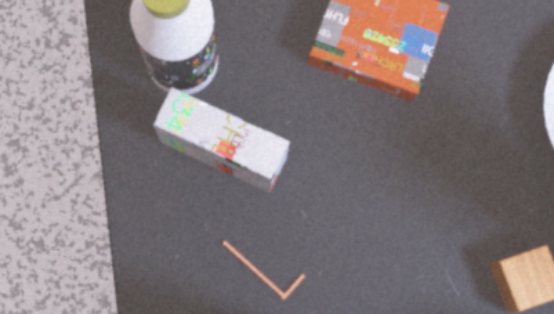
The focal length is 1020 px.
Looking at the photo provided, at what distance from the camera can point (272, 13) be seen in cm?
76.9

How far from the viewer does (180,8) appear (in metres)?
0.603

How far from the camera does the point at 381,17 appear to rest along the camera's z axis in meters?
0.742

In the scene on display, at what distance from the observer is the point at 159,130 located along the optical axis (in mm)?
698

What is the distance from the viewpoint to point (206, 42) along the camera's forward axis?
66.3 centimetres
